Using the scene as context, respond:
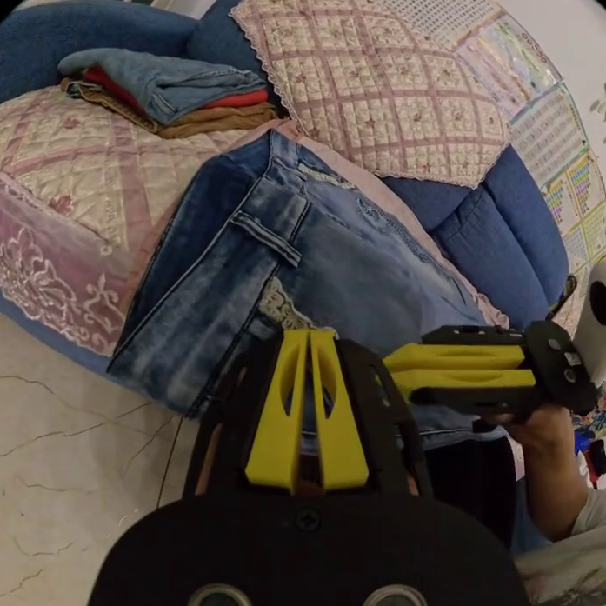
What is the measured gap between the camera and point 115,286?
0.155 meters

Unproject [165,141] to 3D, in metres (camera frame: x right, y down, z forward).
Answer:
(-0.179, -0.216, 0.258)

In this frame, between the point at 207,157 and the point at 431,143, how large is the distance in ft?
2.105

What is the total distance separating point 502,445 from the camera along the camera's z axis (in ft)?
0.902

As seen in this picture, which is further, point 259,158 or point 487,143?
point 487,143

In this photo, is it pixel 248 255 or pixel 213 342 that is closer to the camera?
pixel 213 342

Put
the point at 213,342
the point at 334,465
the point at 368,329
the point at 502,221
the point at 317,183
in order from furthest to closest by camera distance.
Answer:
1. the point at 502,221
2. the point at 317,183
3. the point at 368,329
4. the point at 213,342
5. the point at 334,465

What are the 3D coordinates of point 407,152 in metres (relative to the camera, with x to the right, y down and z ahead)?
(0.287, -0.435, 0.595)

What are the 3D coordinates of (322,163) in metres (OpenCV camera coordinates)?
(0.037, -0.293, 0.472)

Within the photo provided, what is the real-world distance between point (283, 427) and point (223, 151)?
364 mm

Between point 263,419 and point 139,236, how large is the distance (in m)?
0.179

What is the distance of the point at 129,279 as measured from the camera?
15.8 cm

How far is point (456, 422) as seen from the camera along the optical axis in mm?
232

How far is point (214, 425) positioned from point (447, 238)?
3.056ft

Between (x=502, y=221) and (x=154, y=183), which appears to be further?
(x=502, y=221)

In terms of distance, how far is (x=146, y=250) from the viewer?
0.551 ft

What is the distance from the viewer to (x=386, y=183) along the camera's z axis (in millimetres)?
665

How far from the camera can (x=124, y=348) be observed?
4.93 inches

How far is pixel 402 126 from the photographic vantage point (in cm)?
55.6

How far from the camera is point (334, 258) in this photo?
23.9 centimetres

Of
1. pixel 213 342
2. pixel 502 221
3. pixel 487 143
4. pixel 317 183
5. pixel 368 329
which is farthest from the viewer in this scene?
pixel 502 221

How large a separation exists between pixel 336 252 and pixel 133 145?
265mm

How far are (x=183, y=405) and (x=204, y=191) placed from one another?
0.180m
